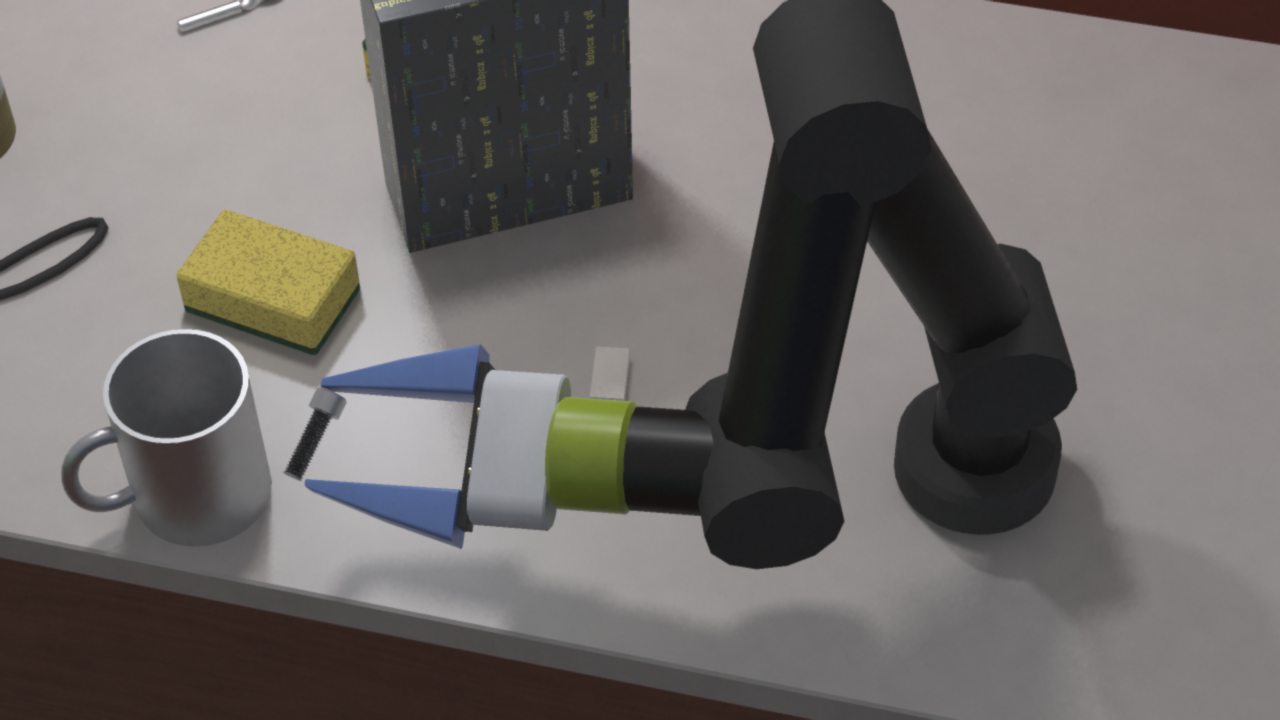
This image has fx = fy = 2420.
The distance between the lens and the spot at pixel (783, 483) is 1.25 meters.
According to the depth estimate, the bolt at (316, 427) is 1.35 meters from the camera.
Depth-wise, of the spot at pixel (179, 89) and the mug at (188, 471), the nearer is the mug at (188, 471).
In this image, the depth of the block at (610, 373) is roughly 1.50 meters.
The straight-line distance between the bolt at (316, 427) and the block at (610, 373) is 0.22 meters.
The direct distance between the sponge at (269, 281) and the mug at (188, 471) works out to 0.18 meters.
